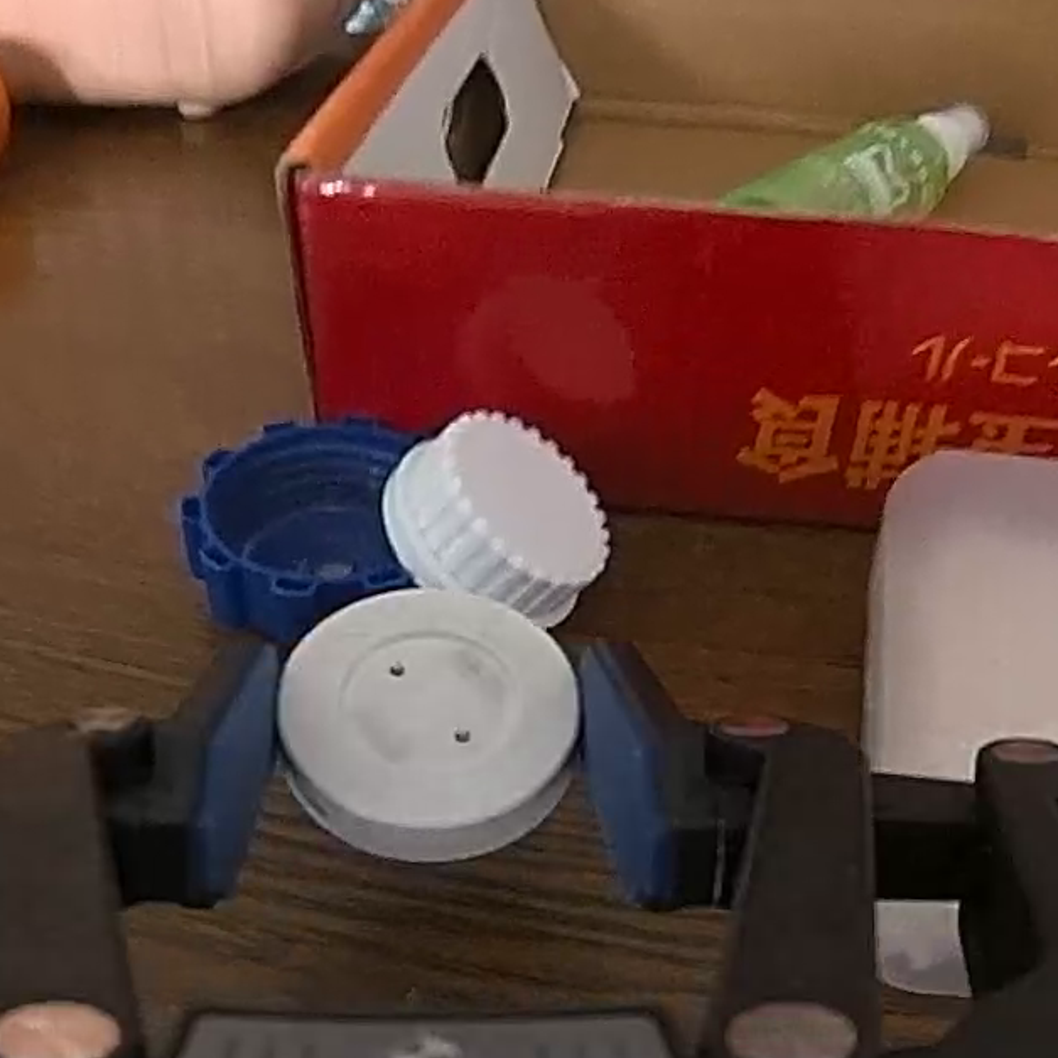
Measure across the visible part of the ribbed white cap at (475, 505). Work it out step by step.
Real span ≈ 4.2 cm
Edge pixels: (385, 476), (610, 550)
Apparent span = sqrt((610 - 385)^2 + (550 - 476)^2) = 237 px
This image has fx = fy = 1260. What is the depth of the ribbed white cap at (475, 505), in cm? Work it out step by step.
Distance = focal length * real span / apparent span = 1260 * 4.2 / 237 = 22.3 cm
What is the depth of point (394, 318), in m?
0.239
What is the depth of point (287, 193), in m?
0.234
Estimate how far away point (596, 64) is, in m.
0.433
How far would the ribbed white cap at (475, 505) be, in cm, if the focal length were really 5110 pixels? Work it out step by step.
Distance = focal length * real span / apparent span = 5110 * 4.2 / 237 = 90.6 cm
